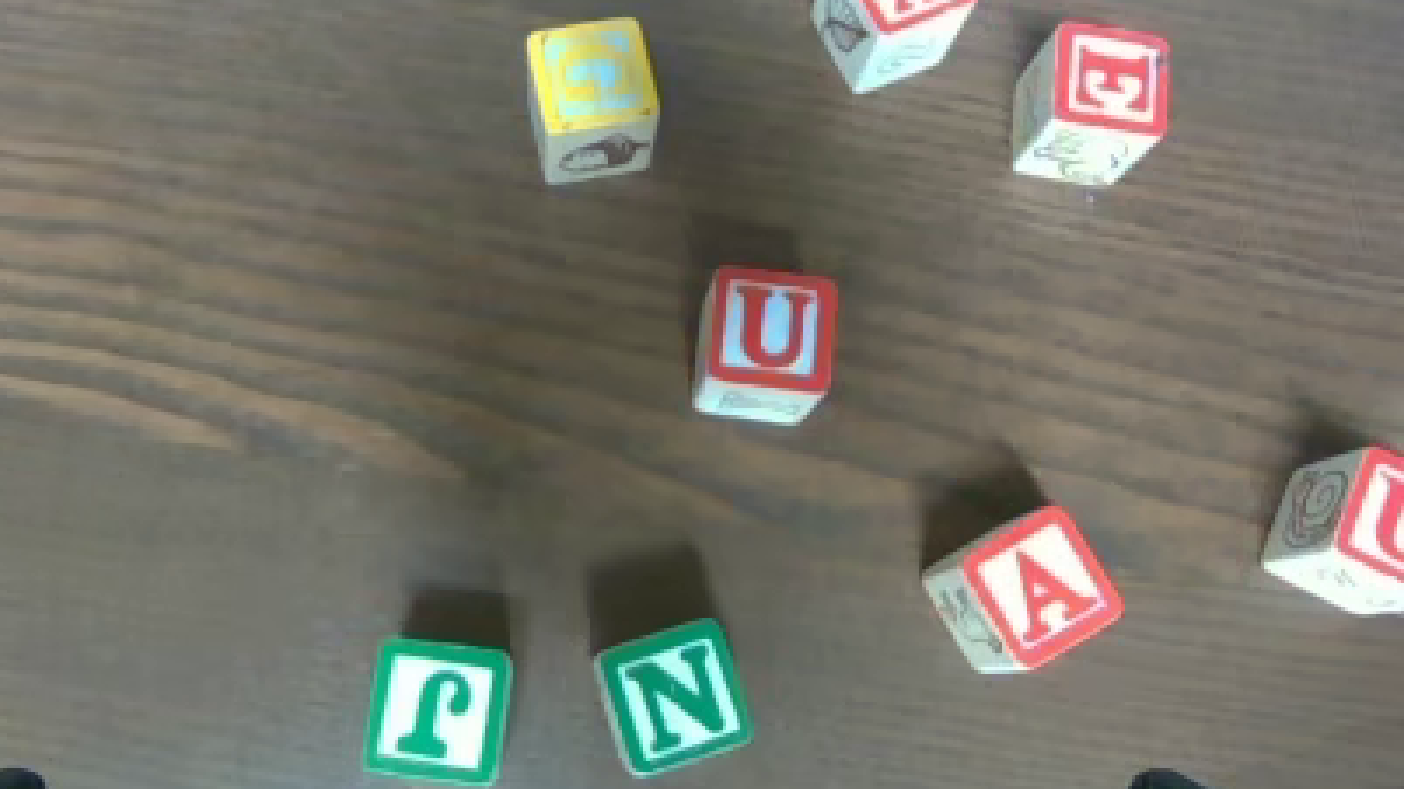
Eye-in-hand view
What distance separates the green-edged block near 672,686 from the camera?
(A) 25.7 cm
(B) 14.9 cm
(A) 25.7 cm
would the green-edged block near 672,686 be more than 7 cm across
(A) Yes
(B) No
(B) No
